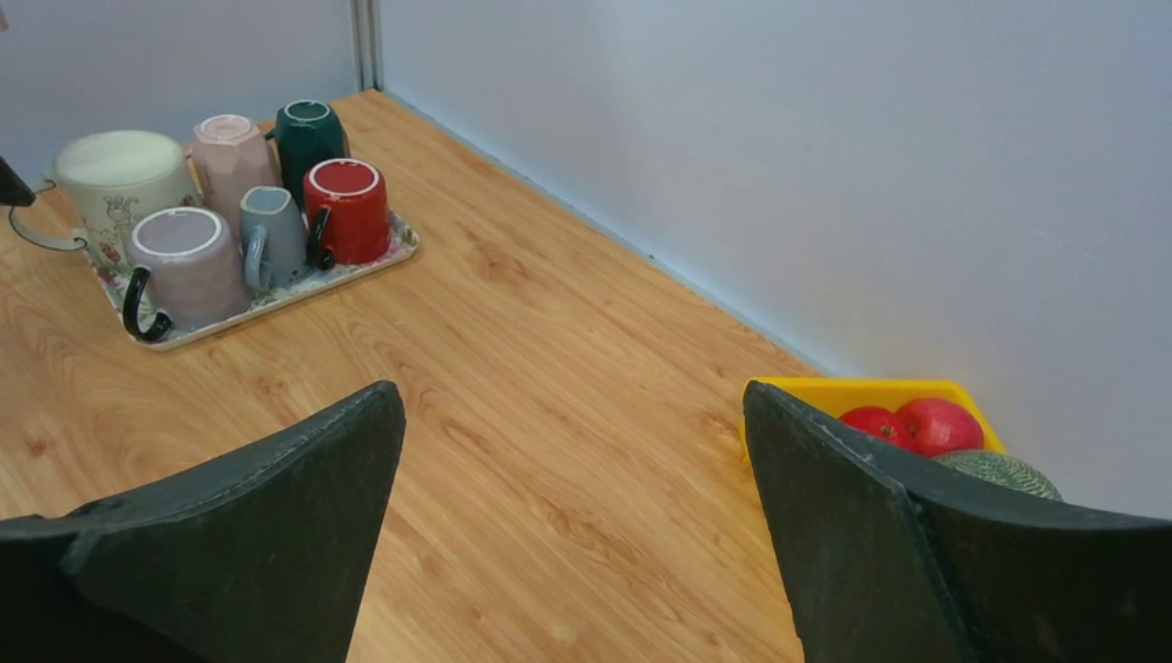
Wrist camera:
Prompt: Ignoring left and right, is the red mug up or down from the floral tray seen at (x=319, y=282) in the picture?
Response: up

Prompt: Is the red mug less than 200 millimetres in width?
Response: yes

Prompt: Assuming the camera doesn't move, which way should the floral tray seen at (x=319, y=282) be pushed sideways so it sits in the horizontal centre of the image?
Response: right

